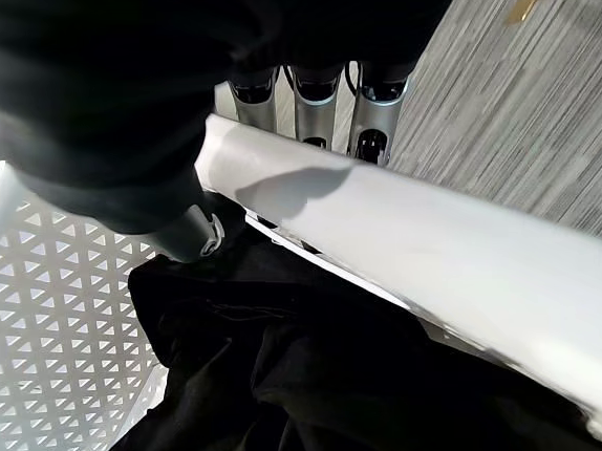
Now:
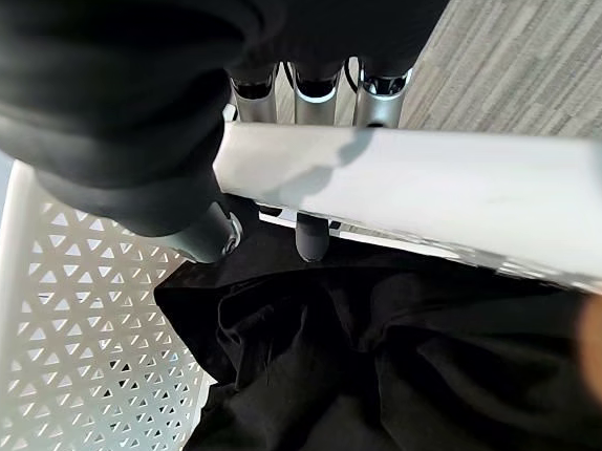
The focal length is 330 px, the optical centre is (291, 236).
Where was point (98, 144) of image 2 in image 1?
on the gripper
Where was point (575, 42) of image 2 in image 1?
out of view
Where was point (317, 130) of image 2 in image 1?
moved
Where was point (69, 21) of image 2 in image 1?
on the gripper
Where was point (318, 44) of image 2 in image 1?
on the gripper
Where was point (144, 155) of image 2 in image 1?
on the gripper
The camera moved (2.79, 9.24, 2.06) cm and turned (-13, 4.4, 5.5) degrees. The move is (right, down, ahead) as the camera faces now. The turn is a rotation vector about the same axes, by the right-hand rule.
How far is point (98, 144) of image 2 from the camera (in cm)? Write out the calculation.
Same point in image 1: it moves with the camera, so can't triangulate
Depth ~ 5.5 cm
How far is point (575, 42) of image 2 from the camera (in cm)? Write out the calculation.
Same point in image 1: out of view, so can't triangulate
Depth ~ 69.4 cm
